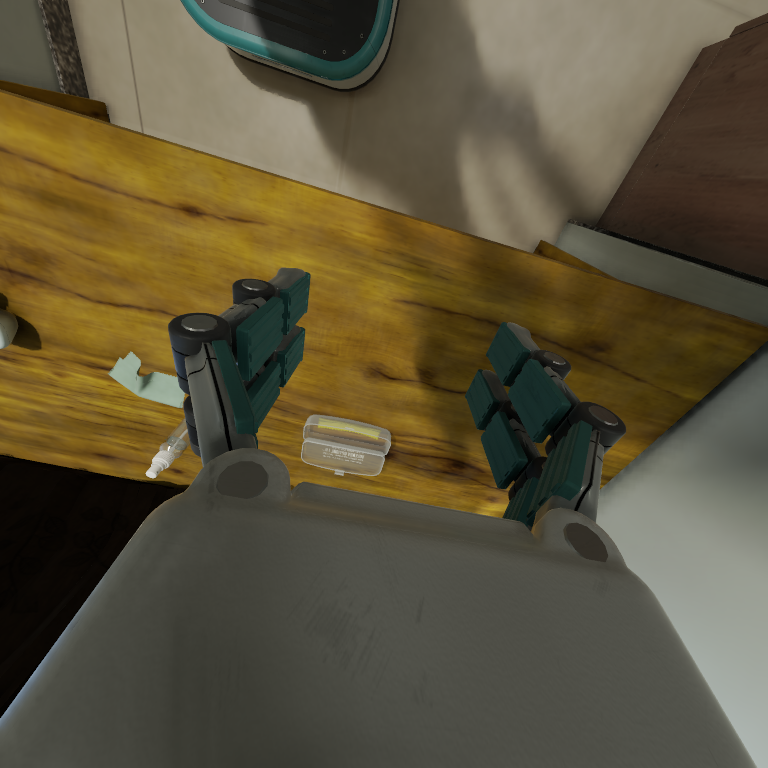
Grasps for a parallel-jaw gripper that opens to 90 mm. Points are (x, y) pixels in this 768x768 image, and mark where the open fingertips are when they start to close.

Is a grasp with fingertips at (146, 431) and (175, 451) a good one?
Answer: No

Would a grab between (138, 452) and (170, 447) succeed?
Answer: No

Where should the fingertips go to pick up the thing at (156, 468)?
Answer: [[146, 445], [181, 471]]

